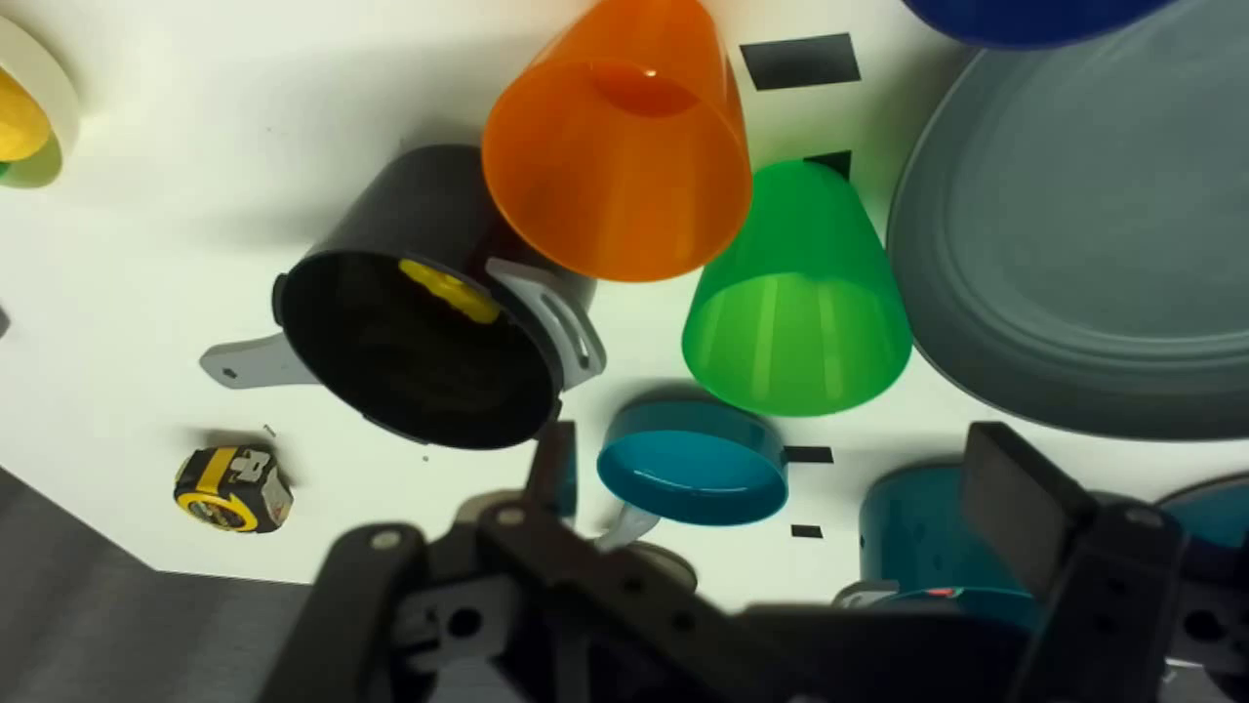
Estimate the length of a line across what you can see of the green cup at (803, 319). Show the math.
Actual size ≈ 8.7 cm
Opposite edges: (754, 411), (863, 208)
Size in the image = √((863 − 754)² + (411 − 208)²) = 230 px
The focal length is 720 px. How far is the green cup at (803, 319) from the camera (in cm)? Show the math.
Depth = focal length × actual size / size in the image = 720 × 8.7 / 230 = 27.2 cm
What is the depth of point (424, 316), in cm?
35.6
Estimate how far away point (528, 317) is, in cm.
25.7
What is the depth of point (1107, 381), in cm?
32.5
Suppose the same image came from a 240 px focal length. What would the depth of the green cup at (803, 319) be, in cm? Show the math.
Depth = focal length × actual size / size in the image = 240 × 8.7 / 230 = 9.1 cm
